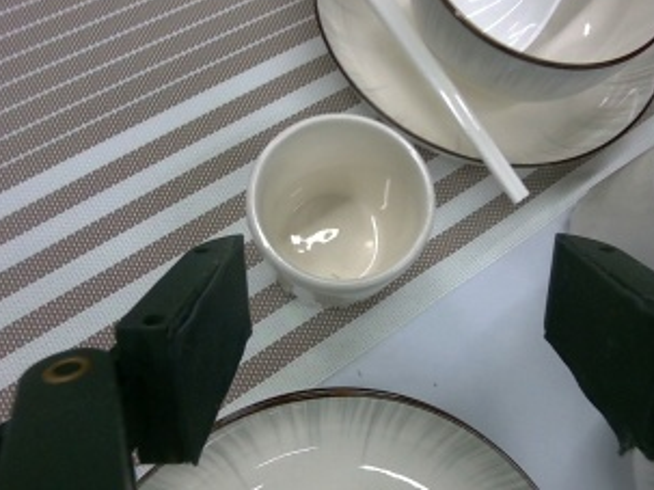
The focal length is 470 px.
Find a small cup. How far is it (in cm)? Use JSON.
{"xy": [339, 206], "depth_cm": 22.6}
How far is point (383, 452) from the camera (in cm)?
18.3
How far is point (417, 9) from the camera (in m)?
0.198
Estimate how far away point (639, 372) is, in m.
0.076
